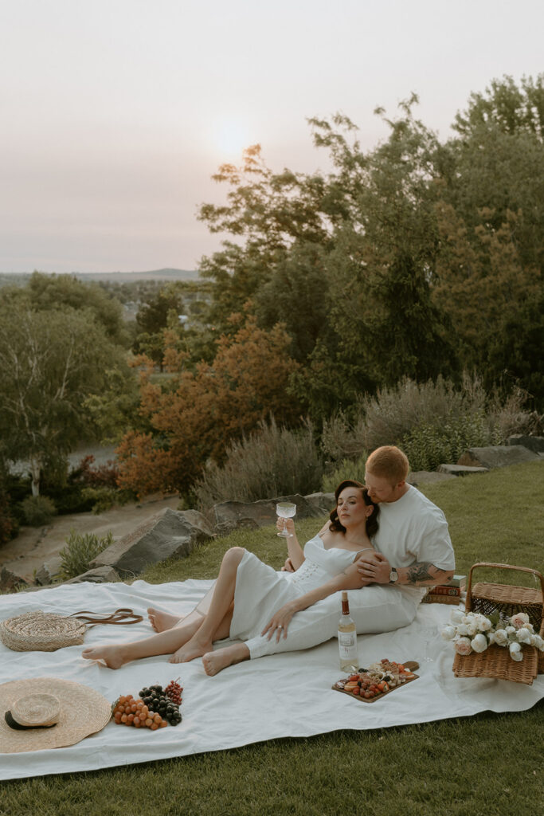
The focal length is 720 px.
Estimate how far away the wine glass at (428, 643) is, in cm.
442.6
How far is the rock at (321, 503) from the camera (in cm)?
856.2
